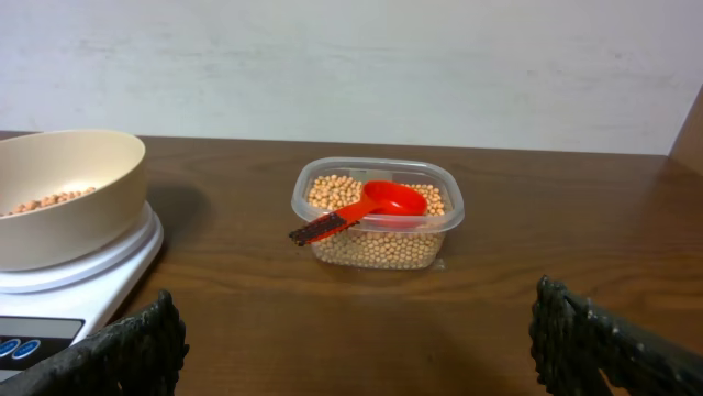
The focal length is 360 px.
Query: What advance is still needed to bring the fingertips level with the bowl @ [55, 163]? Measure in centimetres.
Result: 26.9
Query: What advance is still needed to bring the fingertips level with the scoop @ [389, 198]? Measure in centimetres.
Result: 24.6
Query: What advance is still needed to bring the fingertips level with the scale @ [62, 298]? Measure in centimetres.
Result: 14.6
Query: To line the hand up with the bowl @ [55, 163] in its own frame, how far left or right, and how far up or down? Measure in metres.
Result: left by 0.302, then down by 0.048
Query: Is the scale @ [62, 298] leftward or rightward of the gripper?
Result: left
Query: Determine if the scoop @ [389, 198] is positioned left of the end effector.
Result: nope
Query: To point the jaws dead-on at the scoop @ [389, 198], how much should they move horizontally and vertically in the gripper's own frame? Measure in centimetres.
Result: right by 3.9, then down by 7.6
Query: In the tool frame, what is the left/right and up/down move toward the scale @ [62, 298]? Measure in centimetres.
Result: left by 22.7, then down by 11.8
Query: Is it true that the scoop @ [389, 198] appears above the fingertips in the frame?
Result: yep
